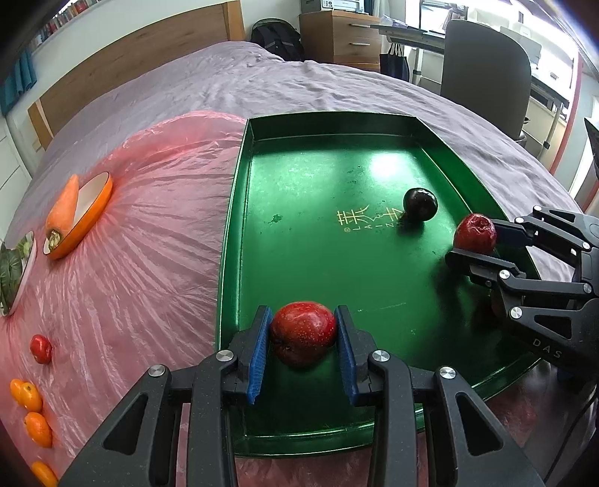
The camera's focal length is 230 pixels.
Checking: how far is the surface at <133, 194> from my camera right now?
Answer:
218 mm
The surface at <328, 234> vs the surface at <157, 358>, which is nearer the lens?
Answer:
the surface at <157, 358>
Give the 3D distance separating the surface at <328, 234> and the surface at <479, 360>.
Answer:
141 mm
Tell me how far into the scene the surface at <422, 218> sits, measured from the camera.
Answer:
160 mm
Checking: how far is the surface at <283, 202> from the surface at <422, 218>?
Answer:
114 mm
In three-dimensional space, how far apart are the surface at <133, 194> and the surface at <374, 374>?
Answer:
296 mm
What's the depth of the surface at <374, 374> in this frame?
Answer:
71 mm
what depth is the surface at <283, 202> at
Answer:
188 mm
